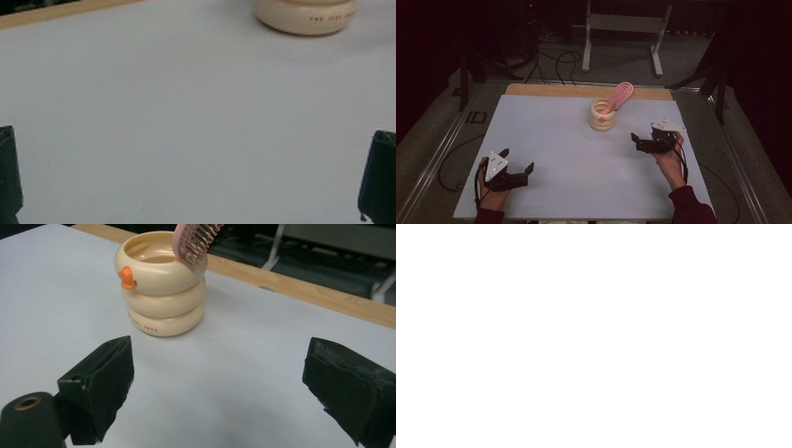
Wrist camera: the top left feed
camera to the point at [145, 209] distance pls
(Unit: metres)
0.184 m
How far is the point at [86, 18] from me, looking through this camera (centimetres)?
38.4 cm
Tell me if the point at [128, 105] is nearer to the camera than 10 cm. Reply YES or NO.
NO
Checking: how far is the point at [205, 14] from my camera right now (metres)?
0.400 m
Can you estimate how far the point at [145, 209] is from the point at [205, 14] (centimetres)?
27.3 cm
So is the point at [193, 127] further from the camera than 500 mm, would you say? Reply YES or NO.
NO
